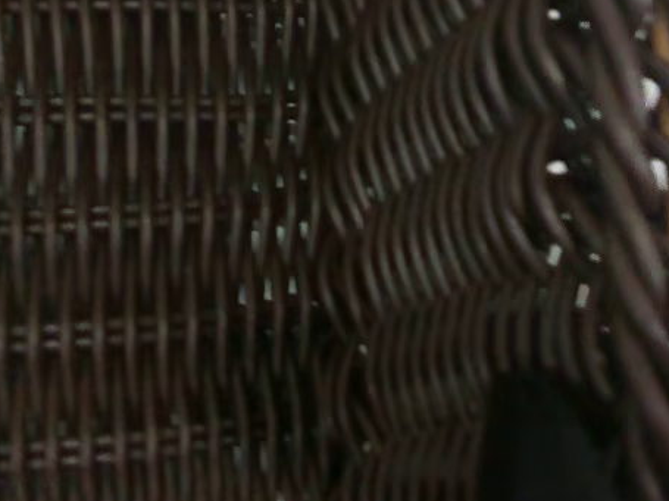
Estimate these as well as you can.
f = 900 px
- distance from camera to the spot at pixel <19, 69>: 0.201 m
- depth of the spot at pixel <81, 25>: 0.203 m
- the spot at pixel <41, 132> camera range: 0.200 m
